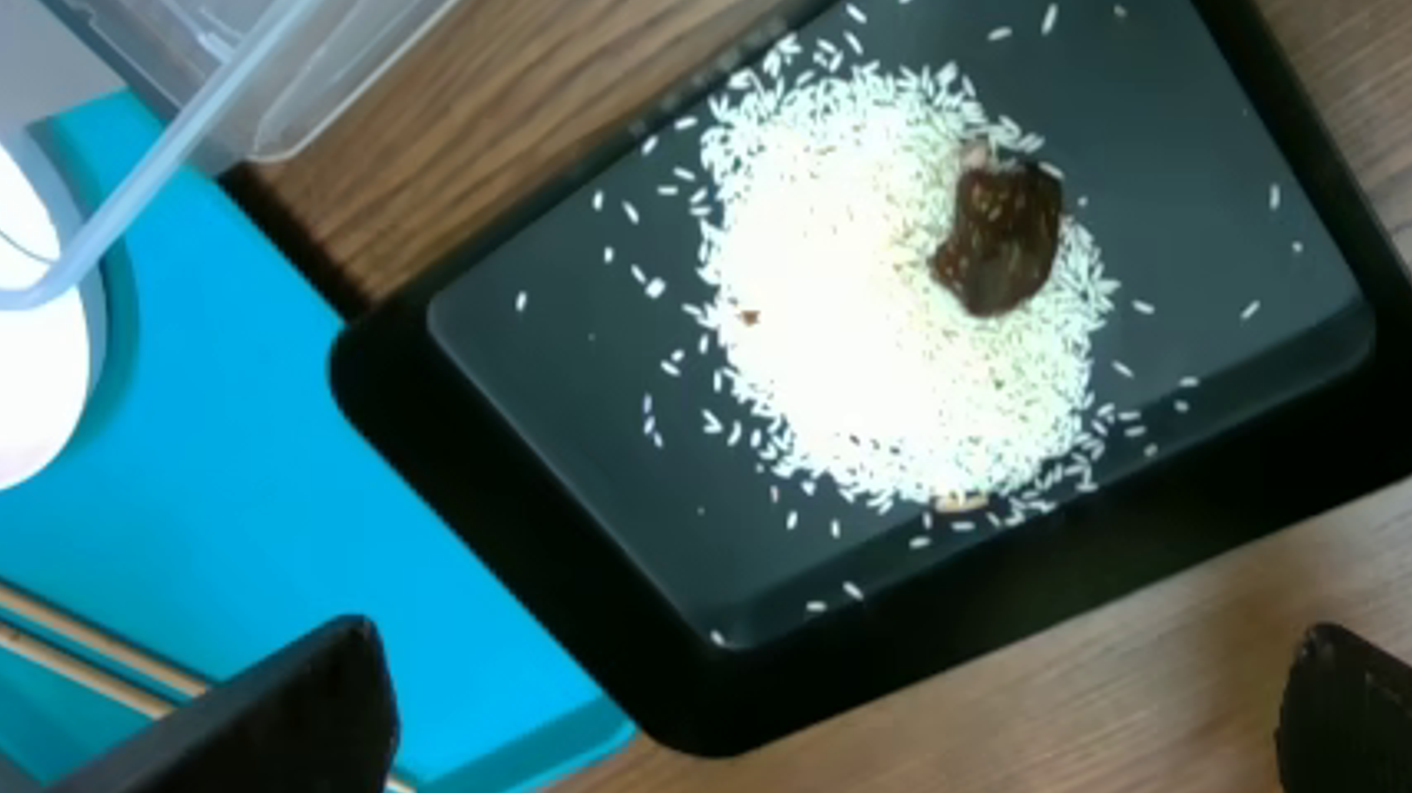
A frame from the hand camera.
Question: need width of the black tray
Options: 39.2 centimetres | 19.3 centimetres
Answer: 19.3 centimetres

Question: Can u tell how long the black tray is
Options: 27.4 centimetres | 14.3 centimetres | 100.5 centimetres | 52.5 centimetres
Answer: 27.4 centimetres

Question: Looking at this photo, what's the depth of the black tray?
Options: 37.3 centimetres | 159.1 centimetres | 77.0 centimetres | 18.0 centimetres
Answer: 37.3 centimetres

